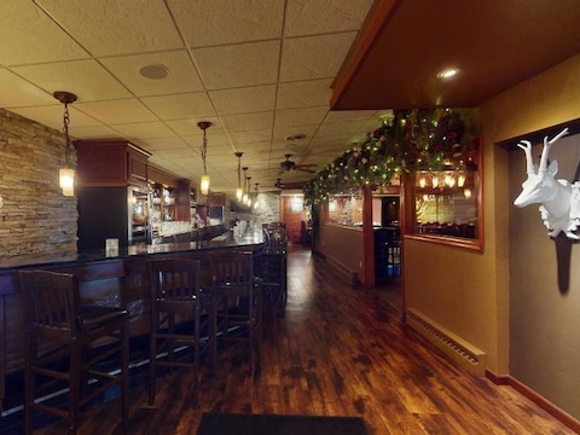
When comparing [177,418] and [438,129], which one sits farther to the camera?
[438,129]

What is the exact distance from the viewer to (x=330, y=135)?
4634mm

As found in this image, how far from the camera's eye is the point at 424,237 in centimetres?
383

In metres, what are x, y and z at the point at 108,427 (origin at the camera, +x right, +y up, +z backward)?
(-1.24, -1.42, -1.93)

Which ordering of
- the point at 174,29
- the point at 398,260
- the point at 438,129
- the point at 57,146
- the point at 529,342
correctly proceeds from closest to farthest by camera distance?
1. the point at 174,29
2. the point at 529,342
3. the point at 438,129
4. the point at 57,146
5. the point at 398,260

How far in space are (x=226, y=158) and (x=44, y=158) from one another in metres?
3.06

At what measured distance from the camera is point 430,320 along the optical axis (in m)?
3.62

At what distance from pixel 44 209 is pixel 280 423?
362 centimetres

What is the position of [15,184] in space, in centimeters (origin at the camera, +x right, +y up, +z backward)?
(-305, 37, -303)

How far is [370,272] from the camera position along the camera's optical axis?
6.13 metres

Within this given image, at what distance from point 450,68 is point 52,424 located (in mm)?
3666

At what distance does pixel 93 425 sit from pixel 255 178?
7.51 metres

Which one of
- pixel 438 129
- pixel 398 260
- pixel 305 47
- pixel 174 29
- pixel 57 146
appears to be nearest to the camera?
pixel 174 29

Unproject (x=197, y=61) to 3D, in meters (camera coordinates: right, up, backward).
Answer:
(-0.70, 1.17, -2.22)

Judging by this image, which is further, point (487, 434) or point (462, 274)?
point (462, 274)

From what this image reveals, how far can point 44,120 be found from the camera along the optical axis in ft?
10.6

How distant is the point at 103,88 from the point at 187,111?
2.87ft

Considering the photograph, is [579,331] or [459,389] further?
[459,389]

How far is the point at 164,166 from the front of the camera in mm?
6440

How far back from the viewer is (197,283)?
2289 mm

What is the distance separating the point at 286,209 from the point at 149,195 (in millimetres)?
9150

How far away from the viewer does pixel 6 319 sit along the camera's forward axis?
6.16 feet

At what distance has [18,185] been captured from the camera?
10.1ft
